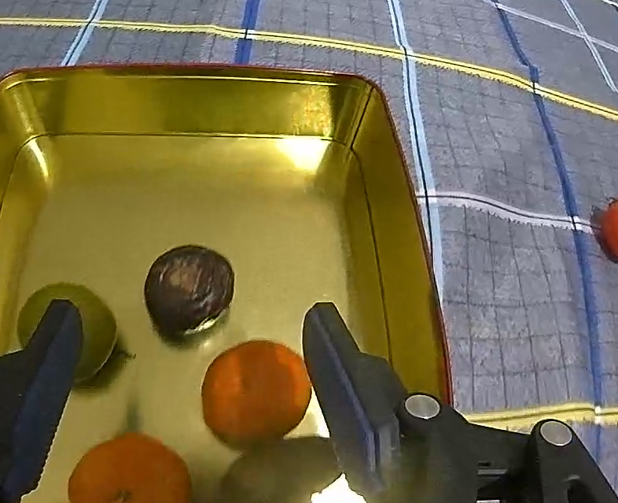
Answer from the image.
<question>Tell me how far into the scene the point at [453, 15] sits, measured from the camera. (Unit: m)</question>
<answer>Approximately 0.333 meters.</answer>
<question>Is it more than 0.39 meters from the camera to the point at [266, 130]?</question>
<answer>no</answer>
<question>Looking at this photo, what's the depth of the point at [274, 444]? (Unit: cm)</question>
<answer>Its depth is about 16.1 centimeters.</answer>
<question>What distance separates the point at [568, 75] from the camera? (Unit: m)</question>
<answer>About 0.329 meters.</answer>
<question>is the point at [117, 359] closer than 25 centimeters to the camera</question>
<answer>yes</answer>
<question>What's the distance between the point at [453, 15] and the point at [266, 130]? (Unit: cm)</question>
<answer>~20.9 centimeters</answer>
